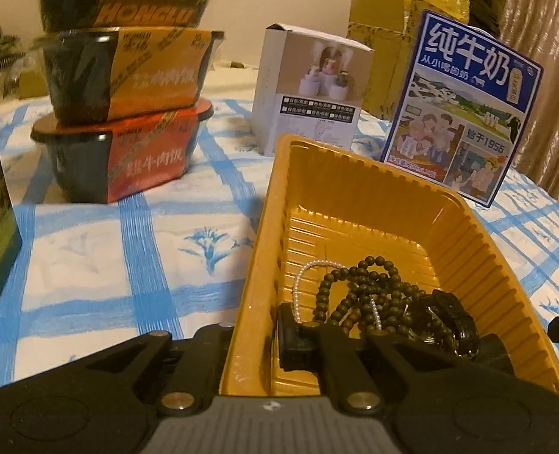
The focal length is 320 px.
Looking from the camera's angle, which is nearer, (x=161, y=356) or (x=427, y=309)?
(x=161, y=356)

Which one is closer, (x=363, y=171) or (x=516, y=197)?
(x=363, y=171)

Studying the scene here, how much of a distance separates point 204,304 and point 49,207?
191mm

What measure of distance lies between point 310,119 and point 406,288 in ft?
0.941

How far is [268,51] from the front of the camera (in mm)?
407

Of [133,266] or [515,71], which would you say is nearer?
[133,266]

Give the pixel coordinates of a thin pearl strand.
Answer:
[296, 292]

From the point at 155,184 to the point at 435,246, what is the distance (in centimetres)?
31.2

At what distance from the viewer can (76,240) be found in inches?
9.02

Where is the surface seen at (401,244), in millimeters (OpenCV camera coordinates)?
(133, 19, 326)

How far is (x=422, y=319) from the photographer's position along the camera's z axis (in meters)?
0.199

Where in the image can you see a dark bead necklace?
(348,290)

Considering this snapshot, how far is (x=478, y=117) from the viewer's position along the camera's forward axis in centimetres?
42.1

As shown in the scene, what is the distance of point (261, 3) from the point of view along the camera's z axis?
38.23 inches

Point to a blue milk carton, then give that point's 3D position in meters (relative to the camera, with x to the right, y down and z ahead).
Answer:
(462, 108), at (0.298, -0.193, 0.425)

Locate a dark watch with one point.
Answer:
(444, 324)

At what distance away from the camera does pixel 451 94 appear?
0.421 metres

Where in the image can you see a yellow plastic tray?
(488,239)

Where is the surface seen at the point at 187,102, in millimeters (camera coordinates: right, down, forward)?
(-97, -132, 305)

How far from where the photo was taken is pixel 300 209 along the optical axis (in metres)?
0.327

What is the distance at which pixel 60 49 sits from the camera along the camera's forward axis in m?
0.179

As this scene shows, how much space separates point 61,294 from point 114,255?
2.20 inches

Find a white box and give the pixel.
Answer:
(313, 95)
